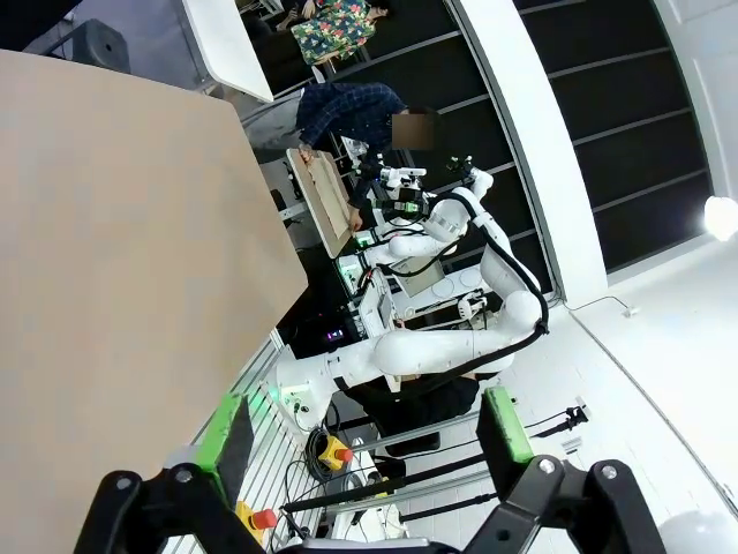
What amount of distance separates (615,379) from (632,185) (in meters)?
2.551

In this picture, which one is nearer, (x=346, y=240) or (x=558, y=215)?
(x=346, y=240)

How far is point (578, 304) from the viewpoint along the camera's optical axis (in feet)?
15.424

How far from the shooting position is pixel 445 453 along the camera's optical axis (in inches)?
110.79

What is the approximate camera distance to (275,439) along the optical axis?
991mm

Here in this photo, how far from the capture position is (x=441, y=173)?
4.710 meters

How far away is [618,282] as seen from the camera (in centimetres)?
448.2

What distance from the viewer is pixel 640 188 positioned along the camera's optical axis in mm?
4195

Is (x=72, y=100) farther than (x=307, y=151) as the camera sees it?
No

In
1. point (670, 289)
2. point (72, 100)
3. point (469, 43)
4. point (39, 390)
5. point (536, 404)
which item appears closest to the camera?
point (39, 390)

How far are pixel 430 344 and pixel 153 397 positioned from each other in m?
0.690

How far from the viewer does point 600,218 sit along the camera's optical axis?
14.394 feet

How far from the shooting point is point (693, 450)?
190.4cm

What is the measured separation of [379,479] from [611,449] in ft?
6.487

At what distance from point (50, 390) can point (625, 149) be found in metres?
5.303

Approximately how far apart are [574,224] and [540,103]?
1445mm

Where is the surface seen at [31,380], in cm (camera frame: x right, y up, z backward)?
(-32.8, -9.4, -30.6)

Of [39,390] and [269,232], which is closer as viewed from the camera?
[39,390]

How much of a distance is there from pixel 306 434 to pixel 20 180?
958 millimetres

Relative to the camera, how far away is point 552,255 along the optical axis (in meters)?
4.660

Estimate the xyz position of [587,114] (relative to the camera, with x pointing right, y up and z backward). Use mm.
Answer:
(2494, 1914, -4032)

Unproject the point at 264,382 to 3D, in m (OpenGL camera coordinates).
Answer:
(-0.265, -0.254, -1.032)

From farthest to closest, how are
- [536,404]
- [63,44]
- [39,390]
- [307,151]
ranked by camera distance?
[536,404] → [307,151] → [63,44] → [39,390]
